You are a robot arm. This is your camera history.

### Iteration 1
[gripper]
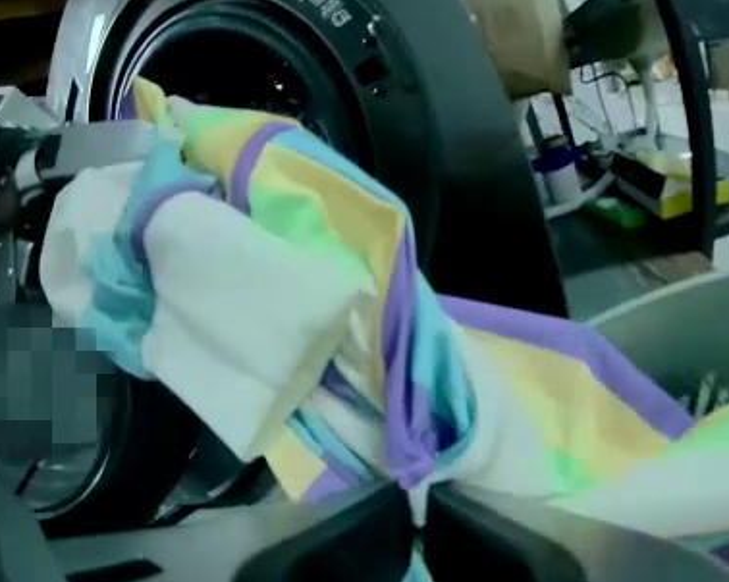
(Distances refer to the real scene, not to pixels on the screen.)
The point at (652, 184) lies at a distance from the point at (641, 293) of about twenty-seven centimetres.
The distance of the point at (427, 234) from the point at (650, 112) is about ninety-eight centimetres.
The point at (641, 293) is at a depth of forty centimetres.

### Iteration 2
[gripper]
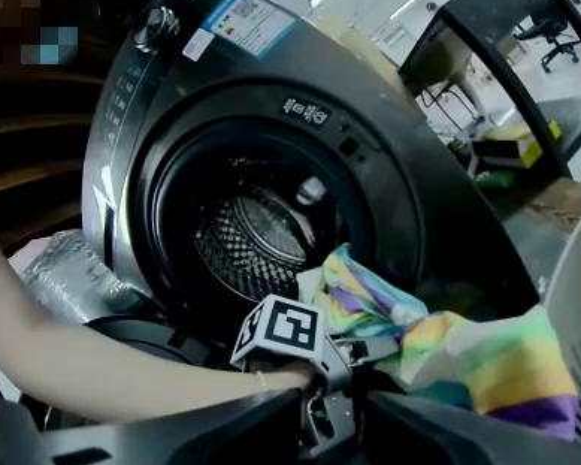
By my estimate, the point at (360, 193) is twenty-eight centimetres from the camera.
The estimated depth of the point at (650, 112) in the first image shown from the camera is fifty-six centimetres.

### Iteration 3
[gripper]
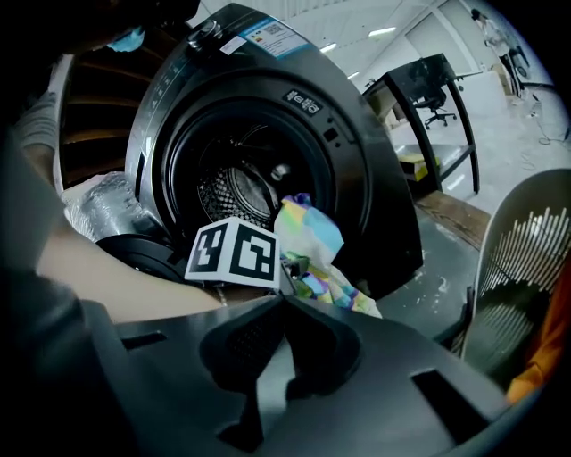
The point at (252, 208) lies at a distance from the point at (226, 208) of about eighteen centimetres.
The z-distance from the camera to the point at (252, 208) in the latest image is seventy-five centimetres.
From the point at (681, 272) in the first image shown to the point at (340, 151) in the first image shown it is sixty-four centimetres.
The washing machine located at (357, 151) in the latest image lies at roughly eighteen centimetres from the camera.
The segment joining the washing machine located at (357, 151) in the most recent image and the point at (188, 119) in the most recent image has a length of thirty-one centimetres.
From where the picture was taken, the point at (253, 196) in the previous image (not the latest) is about eighty centimetres away.
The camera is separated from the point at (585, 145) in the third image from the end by seventy-four centimetres.
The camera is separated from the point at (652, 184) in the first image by forty-three centimetres.
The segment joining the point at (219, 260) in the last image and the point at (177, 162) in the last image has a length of twenty-seven centimetres.
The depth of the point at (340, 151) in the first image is twenty-six centimetres.
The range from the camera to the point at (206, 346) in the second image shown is forty-two centimetres.
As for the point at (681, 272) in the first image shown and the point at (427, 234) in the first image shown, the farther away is the point at (681, 272) in the first image shown.
